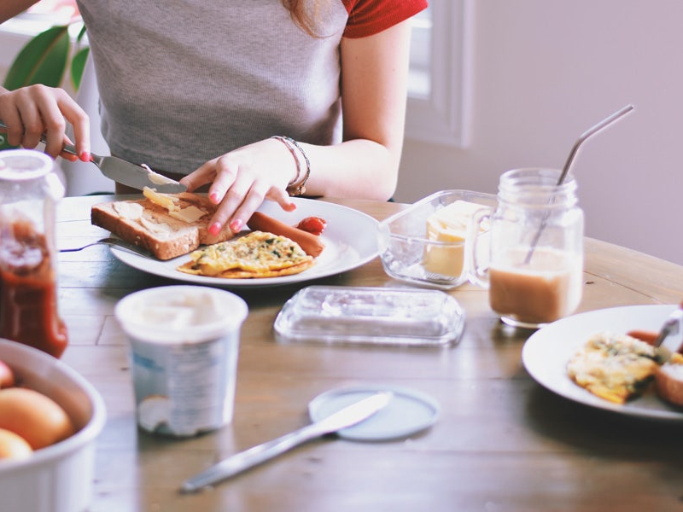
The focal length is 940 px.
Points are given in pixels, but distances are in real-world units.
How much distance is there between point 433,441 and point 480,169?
1770 mm

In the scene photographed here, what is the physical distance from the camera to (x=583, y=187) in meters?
2.39

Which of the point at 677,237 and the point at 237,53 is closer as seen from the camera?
the point at 237,53

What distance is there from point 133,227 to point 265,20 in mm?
572

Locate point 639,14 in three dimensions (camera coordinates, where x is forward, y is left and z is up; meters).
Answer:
(2.18, -0.69, 0.56)

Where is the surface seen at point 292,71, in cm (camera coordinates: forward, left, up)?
(177, 9, 35)

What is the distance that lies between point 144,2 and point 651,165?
1253 millimetres

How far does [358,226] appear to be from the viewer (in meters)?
1.46

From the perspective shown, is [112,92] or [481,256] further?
[112,92]

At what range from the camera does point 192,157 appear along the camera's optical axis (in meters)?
1.84

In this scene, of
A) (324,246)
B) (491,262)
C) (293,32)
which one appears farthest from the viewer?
(293,32)

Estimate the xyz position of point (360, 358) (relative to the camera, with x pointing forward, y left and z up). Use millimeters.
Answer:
(1047, -21, -115)

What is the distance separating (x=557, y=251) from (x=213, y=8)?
2.95 ft

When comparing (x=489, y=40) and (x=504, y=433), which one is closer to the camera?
(x=504, y=433)

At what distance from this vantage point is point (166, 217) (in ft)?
4.65

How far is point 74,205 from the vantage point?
1.58 metres

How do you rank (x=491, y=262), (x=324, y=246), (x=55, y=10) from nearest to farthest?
1. (x=491, y=262)
2. (x=324, y=246)
3. (x=55, y=10)

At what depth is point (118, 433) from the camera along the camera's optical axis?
0.88 m

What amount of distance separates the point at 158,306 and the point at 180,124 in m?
1.00

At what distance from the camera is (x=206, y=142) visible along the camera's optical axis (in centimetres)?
183

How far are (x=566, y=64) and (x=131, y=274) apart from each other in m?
1.43

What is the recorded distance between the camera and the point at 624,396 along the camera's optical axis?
921mm

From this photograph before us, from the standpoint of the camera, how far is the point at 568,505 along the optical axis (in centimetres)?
78
